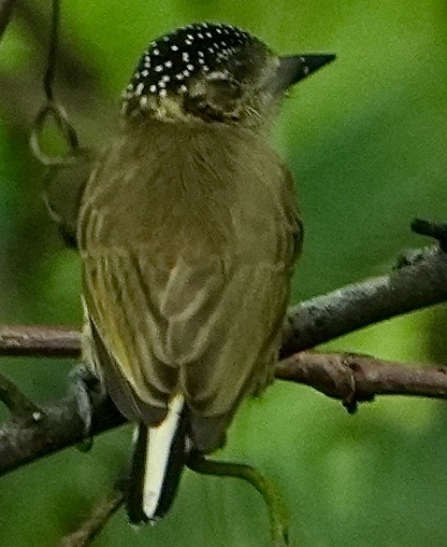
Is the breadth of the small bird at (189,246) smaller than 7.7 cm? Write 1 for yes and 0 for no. 1
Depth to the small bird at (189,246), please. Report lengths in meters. 0.318 m
